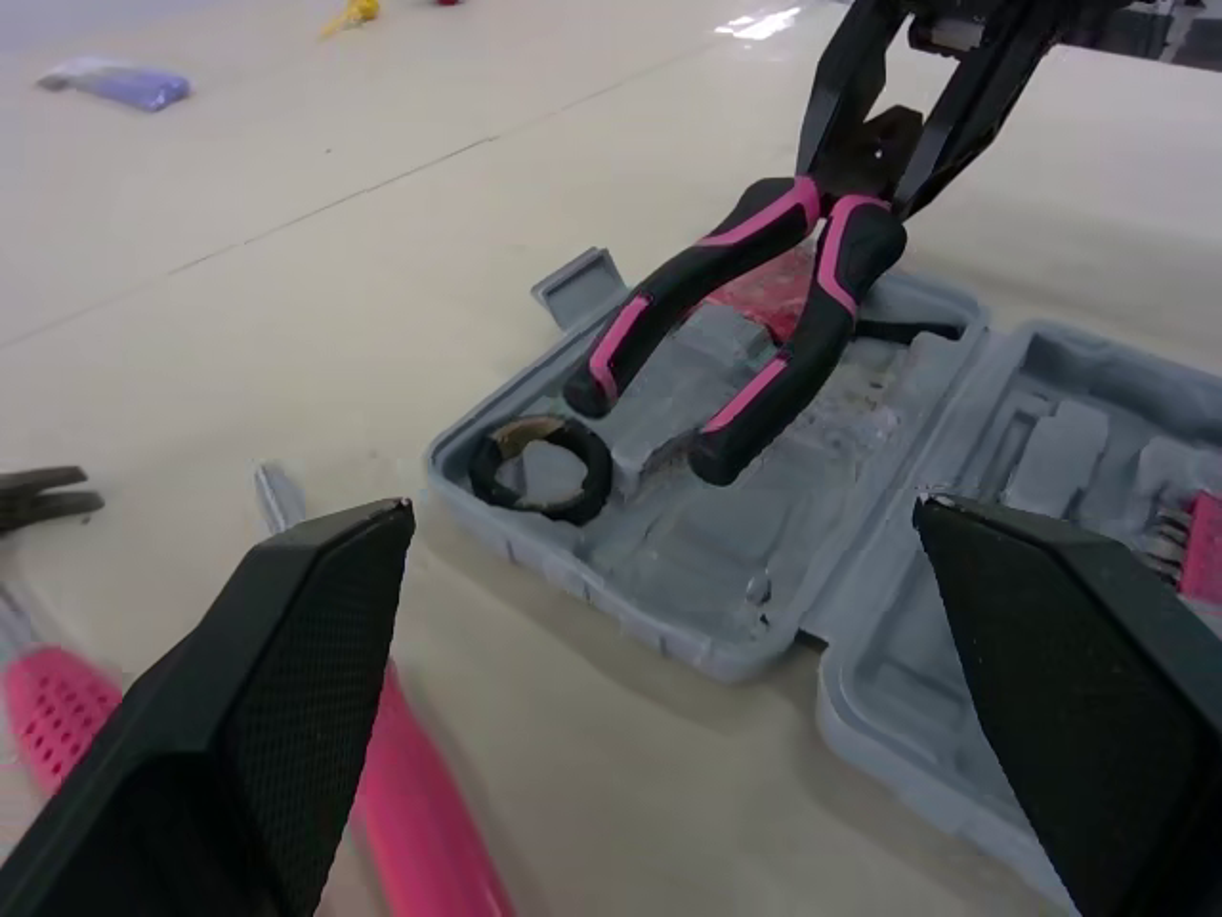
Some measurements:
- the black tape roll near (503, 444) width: 1.8 inches.
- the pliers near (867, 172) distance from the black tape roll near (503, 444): 5.6 inches.
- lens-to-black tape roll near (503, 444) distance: 9.6 inches.
